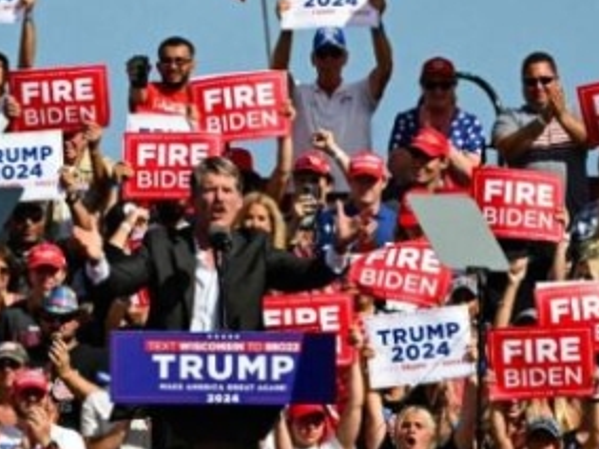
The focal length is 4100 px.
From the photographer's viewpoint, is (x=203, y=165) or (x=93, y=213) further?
(x=93, y=213)

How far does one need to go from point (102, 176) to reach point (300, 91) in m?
1.49

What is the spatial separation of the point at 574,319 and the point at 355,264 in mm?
1133

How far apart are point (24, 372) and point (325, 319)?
1596 mm

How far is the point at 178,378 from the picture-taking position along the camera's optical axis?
16.9m

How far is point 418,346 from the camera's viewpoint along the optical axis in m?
19.4

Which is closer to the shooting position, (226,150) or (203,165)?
(203,165)

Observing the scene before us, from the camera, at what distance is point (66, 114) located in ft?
75.7

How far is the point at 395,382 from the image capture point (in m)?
19.4

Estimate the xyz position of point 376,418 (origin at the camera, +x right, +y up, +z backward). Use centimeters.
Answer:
(36, -91, -1919)

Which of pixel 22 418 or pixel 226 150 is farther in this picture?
pixel 226 150

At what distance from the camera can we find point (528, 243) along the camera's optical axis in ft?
71.1

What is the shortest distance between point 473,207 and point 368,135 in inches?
208

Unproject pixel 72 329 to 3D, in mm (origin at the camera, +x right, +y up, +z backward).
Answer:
(-1133, -527, -20471)

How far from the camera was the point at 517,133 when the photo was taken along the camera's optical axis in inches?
919

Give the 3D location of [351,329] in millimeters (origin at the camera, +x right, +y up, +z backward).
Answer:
(249, -509, -19792)

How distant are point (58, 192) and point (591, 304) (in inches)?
130

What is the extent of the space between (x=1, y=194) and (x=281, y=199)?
16.8 feet

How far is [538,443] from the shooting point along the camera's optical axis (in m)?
19.0

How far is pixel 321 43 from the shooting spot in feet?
77.6

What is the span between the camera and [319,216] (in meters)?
21.8
